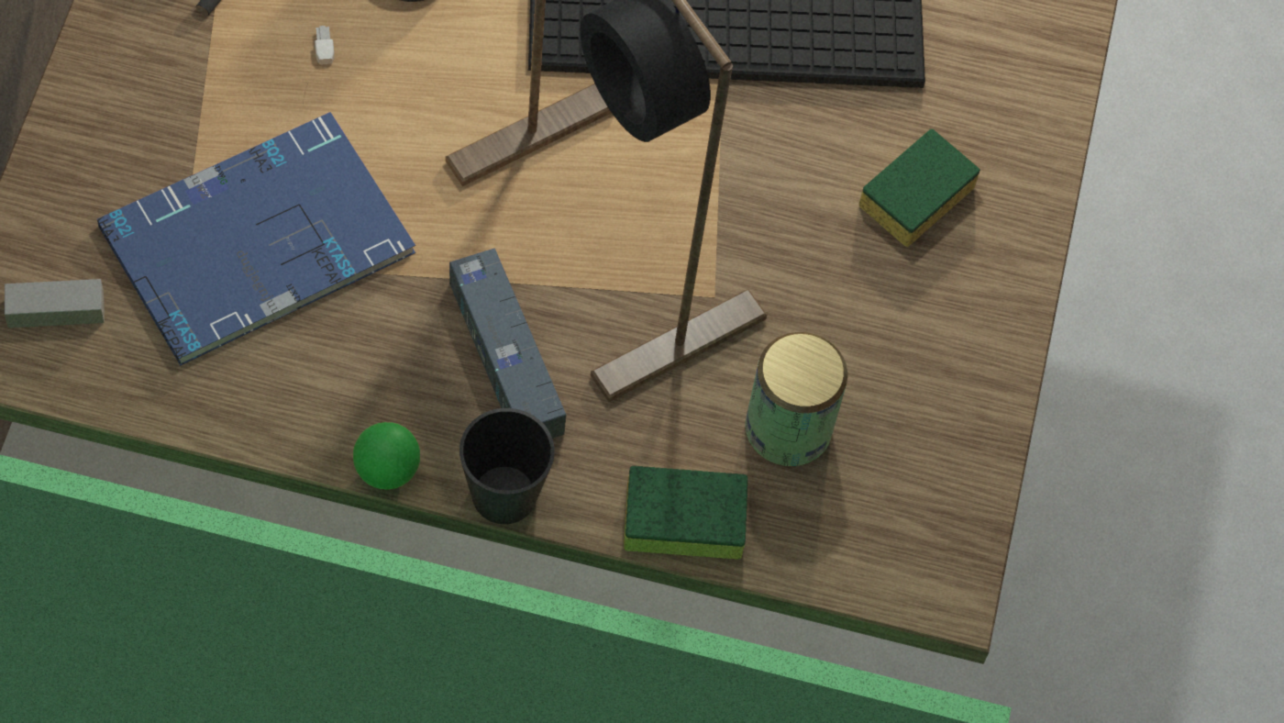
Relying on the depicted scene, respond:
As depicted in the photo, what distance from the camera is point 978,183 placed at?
256.8cm

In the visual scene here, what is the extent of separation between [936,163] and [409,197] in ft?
1.523

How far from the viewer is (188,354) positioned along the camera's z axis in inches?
95.49

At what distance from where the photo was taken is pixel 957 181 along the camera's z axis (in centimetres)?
253.1

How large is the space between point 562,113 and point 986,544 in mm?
539

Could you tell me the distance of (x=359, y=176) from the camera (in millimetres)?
2512

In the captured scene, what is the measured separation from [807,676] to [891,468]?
301 mm

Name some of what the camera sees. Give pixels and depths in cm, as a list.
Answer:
- can (795,398): 233.3 cm
- block (54,303): 242.3 cm

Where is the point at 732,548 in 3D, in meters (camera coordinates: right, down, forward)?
(0.074, 0.153, 2.363)

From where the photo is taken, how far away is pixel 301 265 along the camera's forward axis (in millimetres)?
2467

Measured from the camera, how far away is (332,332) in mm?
2456

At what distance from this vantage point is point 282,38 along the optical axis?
258.8 centimetres

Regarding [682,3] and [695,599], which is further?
[695,599]

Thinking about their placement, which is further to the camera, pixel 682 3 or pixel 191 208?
pixel 191 208

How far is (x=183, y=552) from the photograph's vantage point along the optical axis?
225.5 cm

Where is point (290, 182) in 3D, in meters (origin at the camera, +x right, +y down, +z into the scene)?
(-0.306, -0.156, 2.504)

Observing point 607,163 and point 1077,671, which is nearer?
point 607,163

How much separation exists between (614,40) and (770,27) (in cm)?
51.7
